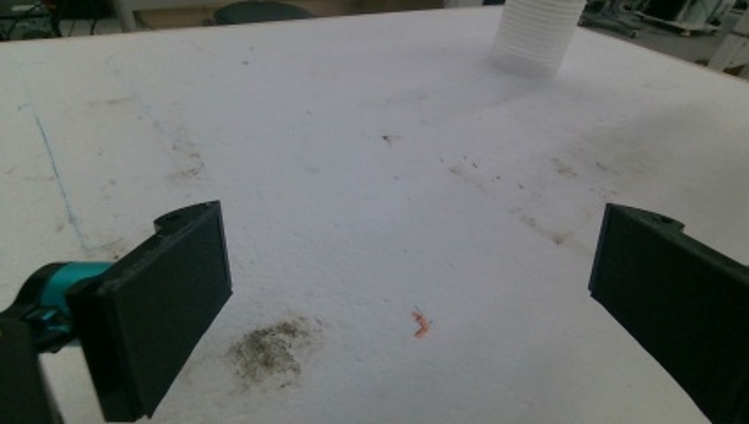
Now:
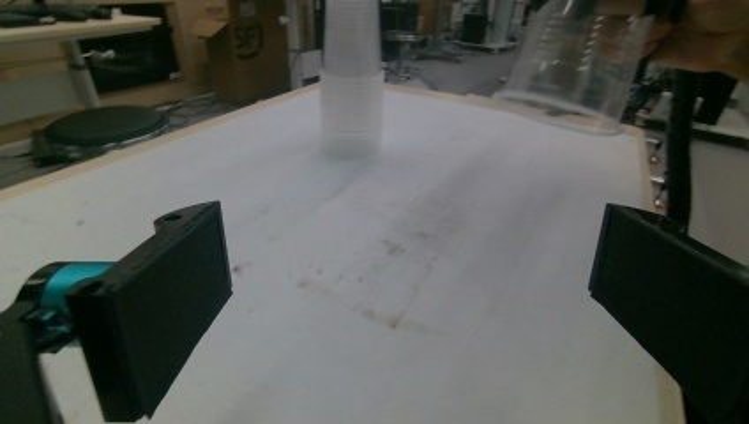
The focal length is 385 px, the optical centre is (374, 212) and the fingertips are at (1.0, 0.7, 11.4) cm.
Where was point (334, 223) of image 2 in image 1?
[496, 127]
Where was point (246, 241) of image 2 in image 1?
[398, 116]
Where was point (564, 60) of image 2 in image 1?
out of view
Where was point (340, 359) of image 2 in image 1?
[491, 252]
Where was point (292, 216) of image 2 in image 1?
[449, 109]
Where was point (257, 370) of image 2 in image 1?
[398, 230]
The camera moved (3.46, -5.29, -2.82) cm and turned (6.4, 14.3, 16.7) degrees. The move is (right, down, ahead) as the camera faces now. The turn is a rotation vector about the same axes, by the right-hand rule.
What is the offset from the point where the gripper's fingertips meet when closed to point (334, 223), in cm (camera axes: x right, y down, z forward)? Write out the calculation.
In image 1: (496, 127)
Lens distortion: small
With the camera's turn undone = (496, 127) rotated by (-6.4, -14.3, -16.7) degrees = (374, 157)
Shift in y = 157 - 223 = -66 px
Pixels from centre = 157 - 212 = -55 px
Depth = (focal length × move down - pixels from centre × move ahead) / shift = (385 × (-5.29) - (-55) × (-2.82)) / (-66) = (-2036.65 - 155.1) / (-66) = -2191.75 / (-66) = 33.2 cm
Right of the camera = (x - centre x) × depth / focal length = (334 - 374) × 33.2 / 385 = -3.4 cm
Down from the camera = (y - centre y) × depth / focal length = (223 - 212) × 33.2 / 385 = 0.9 cm
From the fingertips = (right, down, depth) - fingertips = (-3.4, 0.9, 33.2) - (1.0, 0.7, 11.4) = (-4.4, 0.2, 21.8) cm
If I closed now, would that point be between the fingertips? no
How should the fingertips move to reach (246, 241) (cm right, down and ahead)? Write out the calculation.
In image 1: (398, 116)
Lens distortion: small
With the camera's turn undone = (398, 116) rotated by (-6.4, -14.3, -16.7) degrees = (280, 170)
Shift in y = 170 - 241 = -71 px
Pixels from centre = 170 - 212 = -42 px
Depth = (focal length × move down - pixels from centre × move ahead) / shift = (385 × (-5.29) - (-42) × (-2.82)) / (-71) = (-2036.65 - 118.44) / (-71) = -2155.09 / (-71) = 30.4 cm
Right of the camera = (x - centre x) × depth / focal length = (246 - 374) × 30.4 / 385 = -10.1 cm
Down from the camera = (y - centre y) × depth / focal length = (241 - 212) × 30.4 / 385 = 2.3 cm
From the fingertips = (right, down, depth) - fingertips = (-10.1, 2.3, 30.4) - (1.0, 0.7, 11.4) = (-11.1, 1.6, 19.0) cm
If I closed now, would that point be between the fingertips? no
